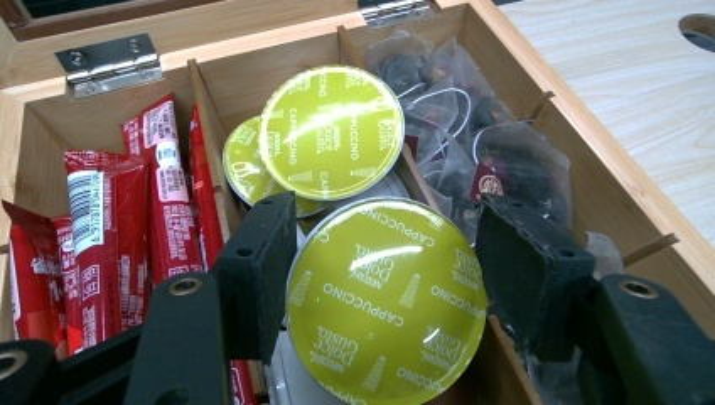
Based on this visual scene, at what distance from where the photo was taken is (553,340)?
2.81 inches

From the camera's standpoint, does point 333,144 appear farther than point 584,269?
Yes

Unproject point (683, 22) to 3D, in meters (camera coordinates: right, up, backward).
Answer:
(0.265, 0.145, -0.294)

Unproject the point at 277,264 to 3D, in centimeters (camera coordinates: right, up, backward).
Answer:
(-1.7, -1.4, -7.9)

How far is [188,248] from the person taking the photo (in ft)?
0.41

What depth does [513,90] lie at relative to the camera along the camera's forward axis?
0.551ft

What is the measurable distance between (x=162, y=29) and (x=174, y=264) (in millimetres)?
108

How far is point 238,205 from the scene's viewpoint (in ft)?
0.50

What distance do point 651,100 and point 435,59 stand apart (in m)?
0.18

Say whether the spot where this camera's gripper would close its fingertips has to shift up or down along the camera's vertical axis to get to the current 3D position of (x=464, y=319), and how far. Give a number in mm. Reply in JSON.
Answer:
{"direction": "down", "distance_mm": 20}

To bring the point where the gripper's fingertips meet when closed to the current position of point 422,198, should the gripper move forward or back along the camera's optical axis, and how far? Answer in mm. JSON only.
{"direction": "forward", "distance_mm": 19}

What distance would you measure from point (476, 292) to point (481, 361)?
46mm

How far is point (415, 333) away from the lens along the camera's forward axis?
0.256 ft

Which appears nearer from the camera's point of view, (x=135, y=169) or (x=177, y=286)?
(x=177, y=286)

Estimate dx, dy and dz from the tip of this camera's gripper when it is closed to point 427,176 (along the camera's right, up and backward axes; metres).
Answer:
(0.018, 0.017, -0.035)

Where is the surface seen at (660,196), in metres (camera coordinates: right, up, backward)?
(0.108, 0.002, -0.128)

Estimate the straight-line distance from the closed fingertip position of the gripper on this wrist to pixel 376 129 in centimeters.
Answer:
3.7

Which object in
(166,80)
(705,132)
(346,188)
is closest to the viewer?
(346,188)

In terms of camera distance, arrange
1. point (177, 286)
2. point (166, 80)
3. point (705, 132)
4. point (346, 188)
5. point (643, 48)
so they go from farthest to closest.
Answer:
1. point (643, 48)
2. point (705, 132)
3. point (166, 80)
4. point (346, 188)
5. point (177, 286)

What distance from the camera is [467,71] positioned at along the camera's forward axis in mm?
169

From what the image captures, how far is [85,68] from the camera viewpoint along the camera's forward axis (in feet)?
0.53

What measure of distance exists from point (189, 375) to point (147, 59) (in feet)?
0.54

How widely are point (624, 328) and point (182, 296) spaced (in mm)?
72

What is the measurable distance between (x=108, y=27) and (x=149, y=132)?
0.163 feet

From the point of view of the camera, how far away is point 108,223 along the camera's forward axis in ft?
0.38

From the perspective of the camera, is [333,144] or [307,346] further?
[333,144]

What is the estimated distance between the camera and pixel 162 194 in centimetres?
13.5
